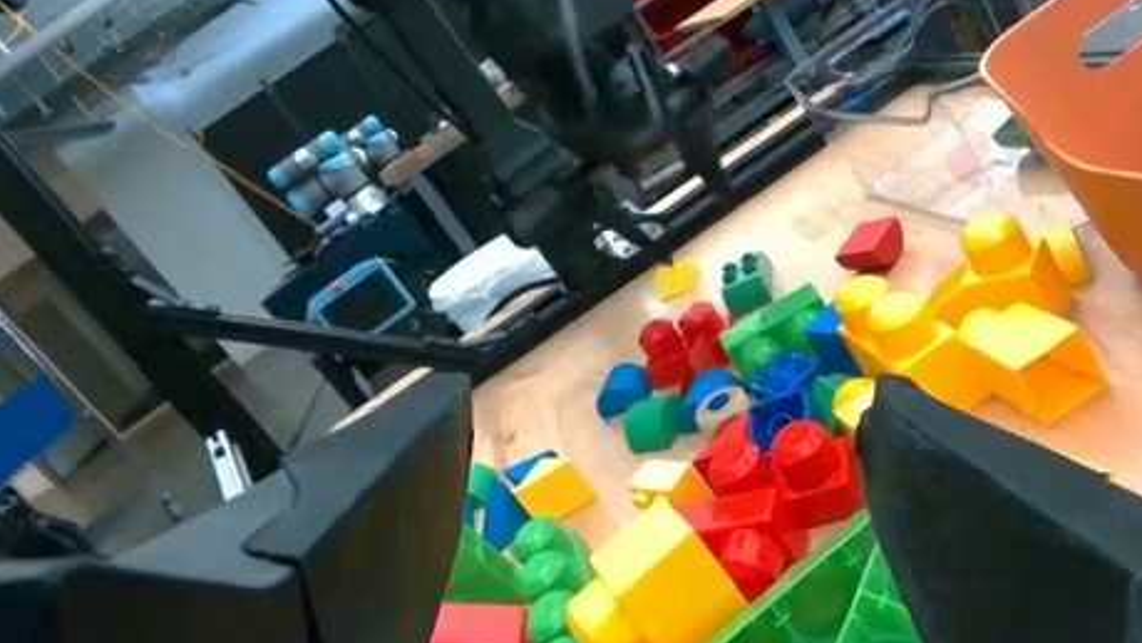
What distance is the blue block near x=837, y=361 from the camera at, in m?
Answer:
Approximately 0.430 metres.
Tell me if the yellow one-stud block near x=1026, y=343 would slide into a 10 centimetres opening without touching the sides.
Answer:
Yes
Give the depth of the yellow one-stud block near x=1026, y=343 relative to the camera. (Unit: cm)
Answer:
I'd say 32.5 centimetres.
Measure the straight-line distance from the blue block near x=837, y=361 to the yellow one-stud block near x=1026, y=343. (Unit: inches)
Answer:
They're about 4.6 inches apart.
